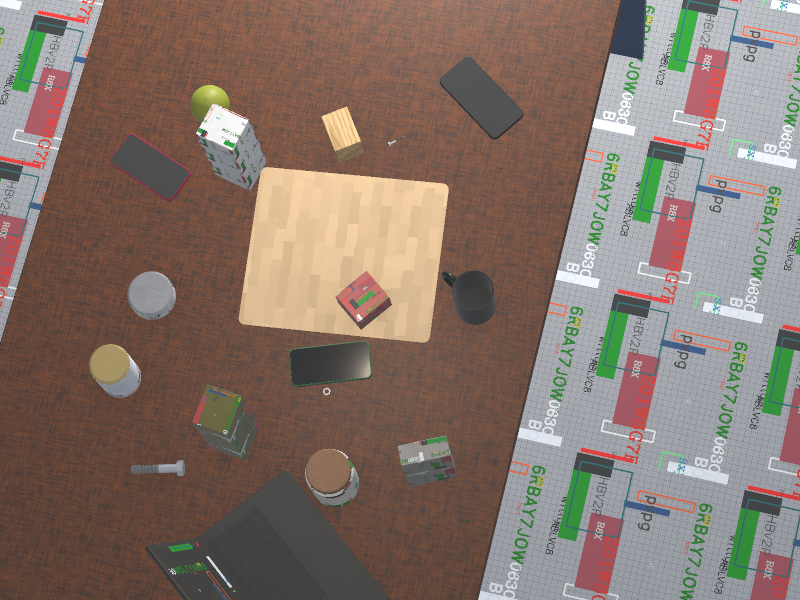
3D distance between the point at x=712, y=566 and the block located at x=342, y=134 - 1.27 m
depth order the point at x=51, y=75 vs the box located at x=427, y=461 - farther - the point at x=51, y=75
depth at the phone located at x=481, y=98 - 4.24 m
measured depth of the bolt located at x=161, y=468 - 4.08 m
